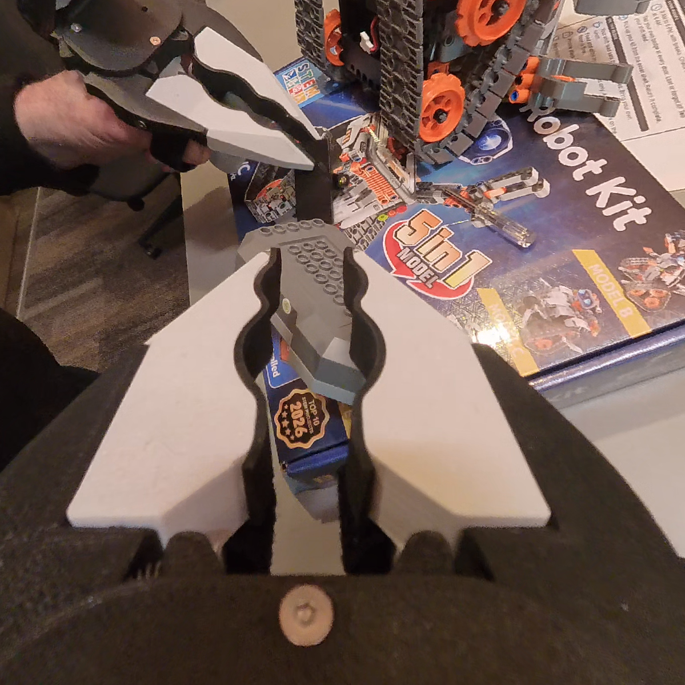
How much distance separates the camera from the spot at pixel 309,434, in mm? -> Roughly 237 millimetres.
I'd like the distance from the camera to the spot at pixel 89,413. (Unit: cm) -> The camera is 7.7 centimetres from the spot at pixel 89,413.
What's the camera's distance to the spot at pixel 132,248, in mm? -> It's roughly 1921 millimetres from the lens.
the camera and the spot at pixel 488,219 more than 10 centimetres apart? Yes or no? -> Yes.
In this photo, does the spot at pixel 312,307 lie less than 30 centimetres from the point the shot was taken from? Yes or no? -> Yes.
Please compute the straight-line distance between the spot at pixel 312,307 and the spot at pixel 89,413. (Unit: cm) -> About 12.7 centimetres apart.
